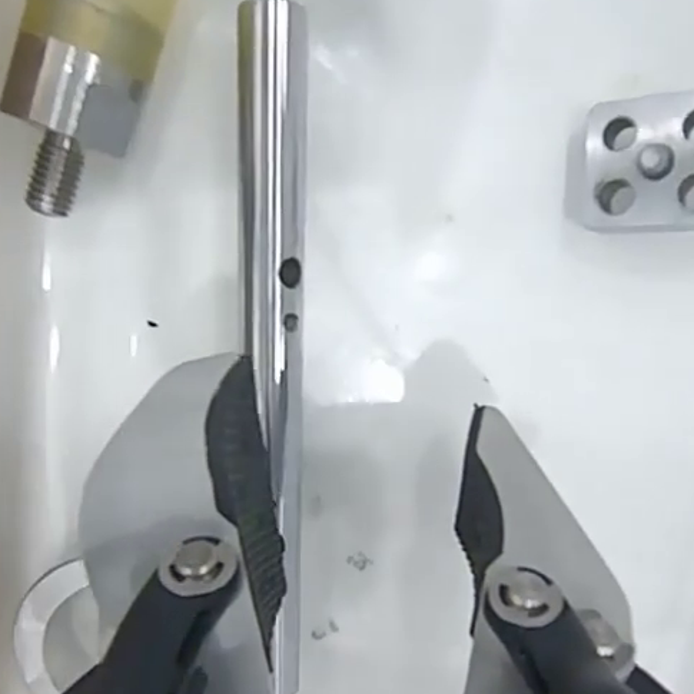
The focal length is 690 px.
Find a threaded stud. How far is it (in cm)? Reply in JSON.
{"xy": [96, 33], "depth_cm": 11.5}
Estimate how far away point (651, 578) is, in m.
0.166
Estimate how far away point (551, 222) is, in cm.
14.5
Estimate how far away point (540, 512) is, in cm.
10.2
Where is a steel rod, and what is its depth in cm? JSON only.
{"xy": [272, 232], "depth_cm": 13.4}
